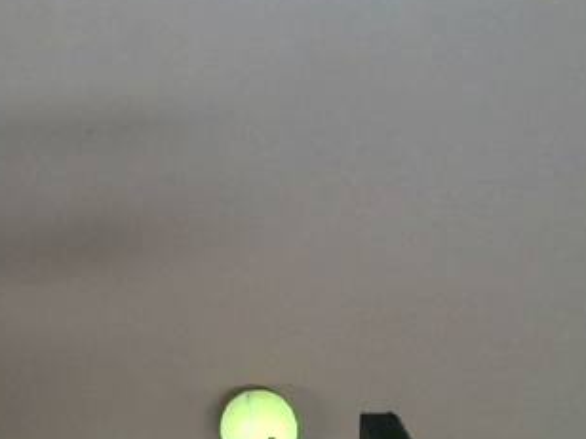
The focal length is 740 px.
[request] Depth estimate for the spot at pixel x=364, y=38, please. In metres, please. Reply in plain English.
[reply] The spot at pixel x=364, y=38 is at a depth of 0.621 m.
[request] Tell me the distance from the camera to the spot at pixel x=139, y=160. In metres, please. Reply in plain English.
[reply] From where the picture was taken, the spot at pixel x=139, y=160 is about 0.628 m away.
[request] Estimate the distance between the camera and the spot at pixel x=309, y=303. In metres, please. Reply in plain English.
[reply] Measured from the camera, the spot at pixel x=309, y=303 is 0.685 m away.
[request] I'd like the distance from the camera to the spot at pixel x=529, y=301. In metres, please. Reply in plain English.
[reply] The image puts the spot at pixel x=529, y=301 at a depth of 0.709 m.
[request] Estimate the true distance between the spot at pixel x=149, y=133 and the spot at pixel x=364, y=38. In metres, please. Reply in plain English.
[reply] Straight-line distance, the spot at pixel x=149, y=133 to the spot at pixel x=364, y=38: 0.199 m.
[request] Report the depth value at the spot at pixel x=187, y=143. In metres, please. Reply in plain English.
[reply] The spot at pixel x=187, y=143 is at a depth of 0.629 m.
